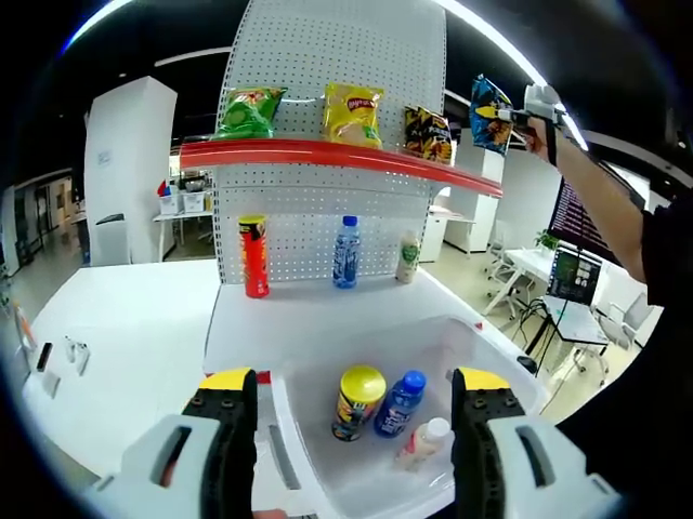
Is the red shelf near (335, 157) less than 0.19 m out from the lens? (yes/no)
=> no
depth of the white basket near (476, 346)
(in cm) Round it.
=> 41 cm
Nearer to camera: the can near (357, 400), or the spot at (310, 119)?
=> the can near (357, 400)
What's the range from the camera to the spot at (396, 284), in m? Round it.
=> 0.73 m
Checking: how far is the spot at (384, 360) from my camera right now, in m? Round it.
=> 0.42 m
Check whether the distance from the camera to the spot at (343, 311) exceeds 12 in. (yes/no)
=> yes
